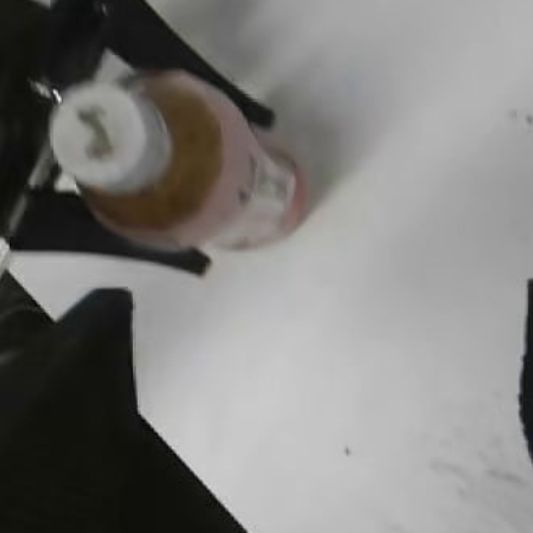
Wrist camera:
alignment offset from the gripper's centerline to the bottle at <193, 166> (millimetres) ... left by 43 and down by 31
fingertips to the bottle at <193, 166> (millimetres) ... 153
